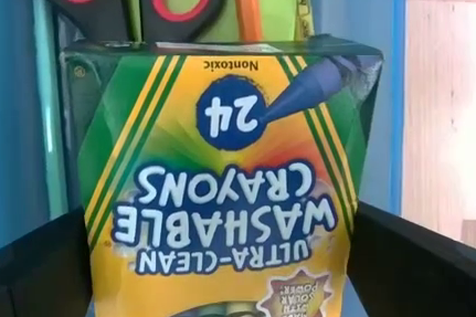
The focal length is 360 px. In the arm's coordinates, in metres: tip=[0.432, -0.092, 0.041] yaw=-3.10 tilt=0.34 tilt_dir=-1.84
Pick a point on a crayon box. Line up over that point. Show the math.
Crayon box: at (218, 135)
Spot straight below the gripper: (218, 214)
Gap right in the image ≈ -0.006 m
Gap up in the image ≈ 0.023 m
Image right, in the arm's axes = (cos(yaw), sin(yaw)) = (cos(-3.10), sin(-3.10)) = (-0.999, -0.042)
Image up, in the arm's axes = (-sin(yaw), cos(yaw)) = (0.042, -0.999)
Move = gap right × image right + gap up × image up = -0.006 × (-0.999, -0.042) + 0.023 × (0.042, -0.999) = (0.007, -0.023) m
New position = tip + move = (0.432, -0.092) + (0.007, -0.023) = (0.439, -0.115) m
Distance to move = √(0.007² + (-0.023)²) = 0.024 m
Already lined up (within 0.02 m)? 0.024 ≥ 0.02, so no
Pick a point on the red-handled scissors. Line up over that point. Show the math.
Red-handled scissors: at (97, 11)
Spot straight below the gripper: (218, 214)
Gap right in the image ≈ -0.039 m
Gap up in the image ≈ 0.068 m
Image right, in the arm's axes = (cos(yaw), sin(yaw)) = (cos(-3.10), sin(-3.10)) = (-0.999, -0.042)
Image up, in the arm's axes = (-sin(yaw), cos(yaw)) = (0.042, -0.999)
Move = gap right × image right + gap up × image up = -0.039 × (-0.999, -0.042) + 0.068 × (0.042, -0.999) = (0.042, -0.066) m
New position = tip + move = (0.432, -0.092) + (0.042, -0.066) = (0.474, -0.158) m
Distance to move = √(0.042² + (-0.066)²) = 0.078 m
Already lined up (within 0.02 m)? 0.078 ≥ 0.02, so no
